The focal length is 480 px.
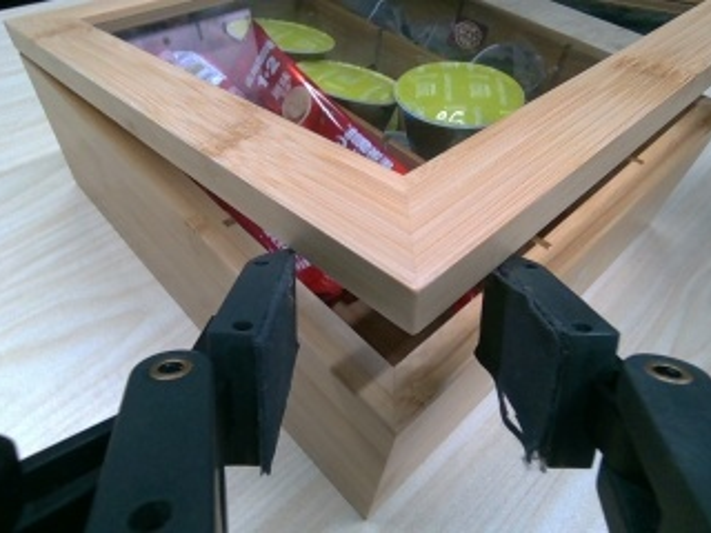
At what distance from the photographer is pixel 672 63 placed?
143 mm

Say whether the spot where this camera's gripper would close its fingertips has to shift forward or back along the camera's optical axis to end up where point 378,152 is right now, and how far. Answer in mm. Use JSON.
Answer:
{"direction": "forward", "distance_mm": 58}

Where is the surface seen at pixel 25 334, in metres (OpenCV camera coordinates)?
(-0.139, 0.028, 0.199)

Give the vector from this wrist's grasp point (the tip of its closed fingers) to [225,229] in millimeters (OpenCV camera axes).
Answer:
(-47, -17, 26)

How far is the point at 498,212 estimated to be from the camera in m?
0.088

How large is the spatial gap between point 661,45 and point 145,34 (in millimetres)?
206

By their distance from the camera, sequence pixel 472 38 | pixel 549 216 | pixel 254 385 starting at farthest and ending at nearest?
1. pixel 472 38
2. pixel 549 216
3. pixel 254 385

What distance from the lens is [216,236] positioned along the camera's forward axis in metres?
0.136

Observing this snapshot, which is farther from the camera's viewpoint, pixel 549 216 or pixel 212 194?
pixel 212 194

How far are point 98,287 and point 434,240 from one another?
187 millimetres

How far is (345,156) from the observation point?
10.0 cm

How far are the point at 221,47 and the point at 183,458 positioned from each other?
0.216m

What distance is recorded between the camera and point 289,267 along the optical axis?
93 millimetres

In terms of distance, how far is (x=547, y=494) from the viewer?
172 millimetres

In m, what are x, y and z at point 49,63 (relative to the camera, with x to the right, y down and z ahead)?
(-0.114, -0.076, 0.176)

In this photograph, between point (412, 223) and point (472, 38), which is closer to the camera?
point (412, 223)

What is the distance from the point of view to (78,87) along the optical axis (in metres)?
0.165

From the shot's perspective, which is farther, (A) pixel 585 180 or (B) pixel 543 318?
(A) pixel 585 180

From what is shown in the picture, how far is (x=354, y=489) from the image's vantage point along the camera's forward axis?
0.500 ft

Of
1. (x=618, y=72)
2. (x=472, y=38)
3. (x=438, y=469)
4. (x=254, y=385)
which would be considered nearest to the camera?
(x=254, y=385)

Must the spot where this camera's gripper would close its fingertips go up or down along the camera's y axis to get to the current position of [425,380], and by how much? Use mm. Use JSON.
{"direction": "down", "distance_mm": 17}

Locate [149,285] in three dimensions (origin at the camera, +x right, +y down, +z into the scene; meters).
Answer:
(-0.095, 0.009, 0.220)

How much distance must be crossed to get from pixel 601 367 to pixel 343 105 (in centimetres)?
15.4

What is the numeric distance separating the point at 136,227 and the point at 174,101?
0.289 feet

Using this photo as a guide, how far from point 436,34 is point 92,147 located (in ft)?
0.622

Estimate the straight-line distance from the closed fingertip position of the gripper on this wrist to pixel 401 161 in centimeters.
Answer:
7.5

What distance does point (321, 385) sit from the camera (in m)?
0.115
